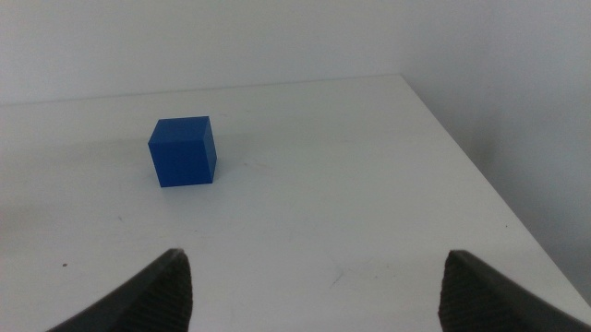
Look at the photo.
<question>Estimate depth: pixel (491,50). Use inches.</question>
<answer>24.4 in</answer>
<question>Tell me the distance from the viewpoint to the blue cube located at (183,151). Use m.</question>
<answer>0.391 m</answer>
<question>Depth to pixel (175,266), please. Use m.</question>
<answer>0.104 m</answer>
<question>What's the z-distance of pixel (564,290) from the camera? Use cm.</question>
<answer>28.1 cm</answer>
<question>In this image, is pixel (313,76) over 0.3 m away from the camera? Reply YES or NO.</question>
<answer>YES</answer>
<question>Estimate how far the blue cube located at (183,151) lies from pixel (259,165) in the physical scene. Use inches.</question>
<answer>3.3 in</answer>
